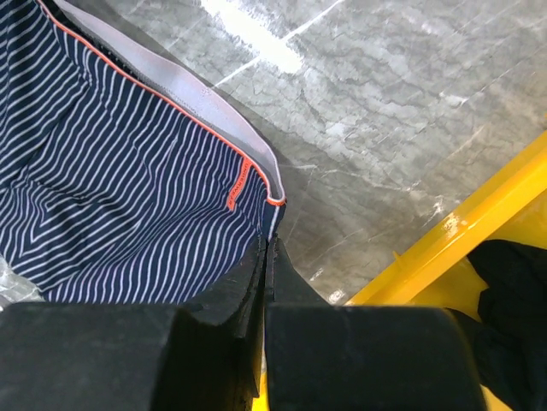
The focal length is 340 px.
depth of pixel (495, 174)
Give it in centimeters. 22.3 cm.
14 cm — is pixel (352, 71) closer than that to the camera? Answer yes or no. No.
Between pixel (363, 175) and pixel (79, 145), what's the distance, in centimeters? 21.1 cm.
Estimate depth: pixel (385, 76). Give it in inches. 8.7 in.
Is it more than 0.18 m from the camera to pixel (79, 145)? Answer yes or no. Yes.
